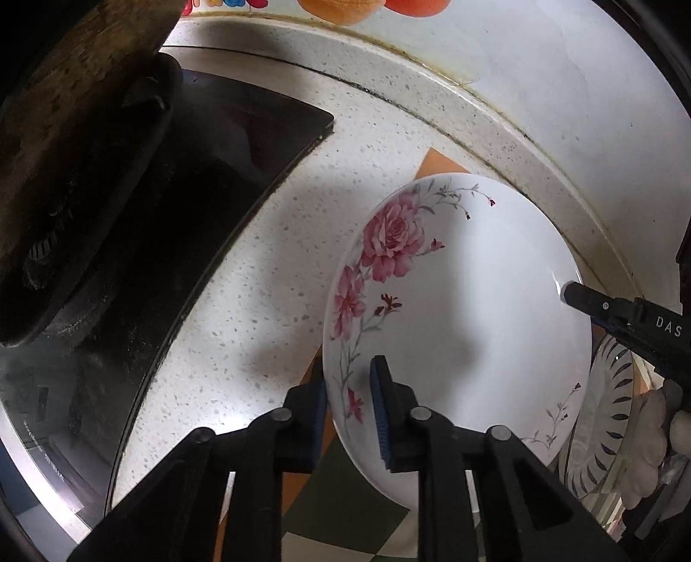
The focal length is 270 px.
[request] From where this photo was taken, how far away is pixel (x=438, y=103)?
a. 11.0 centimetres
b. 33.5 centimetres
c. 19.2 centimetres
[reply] c
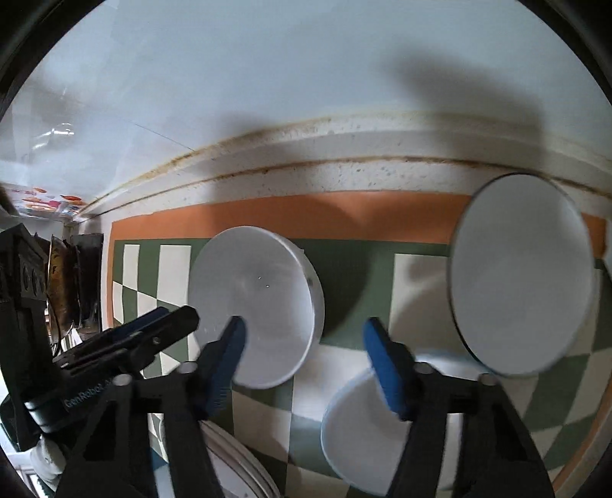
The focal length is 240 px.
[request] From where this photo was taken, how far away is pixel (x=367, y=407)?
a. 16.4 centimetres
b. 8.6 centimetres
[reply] a
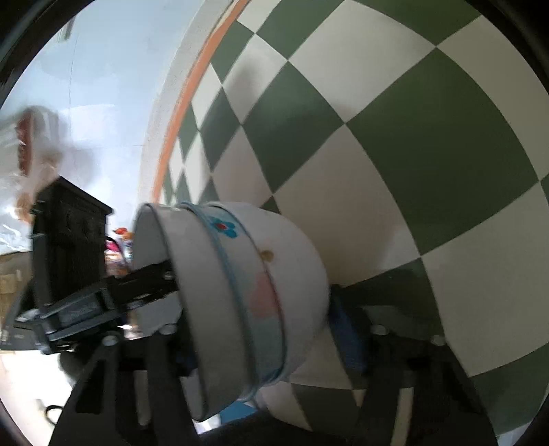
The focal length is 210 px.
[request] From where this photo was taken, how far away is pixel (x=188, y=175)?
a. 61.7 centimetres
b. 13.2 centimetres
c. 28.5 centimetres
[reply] c
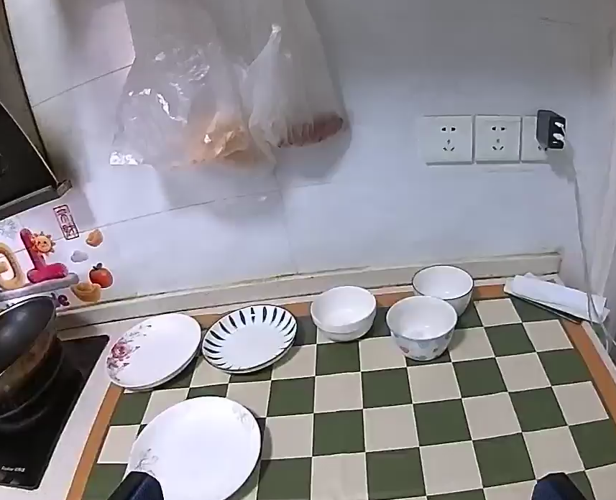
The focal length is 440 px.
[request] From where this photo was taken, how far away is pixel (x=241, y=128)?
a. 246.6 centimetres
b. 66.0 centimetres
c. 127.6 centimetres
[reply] b
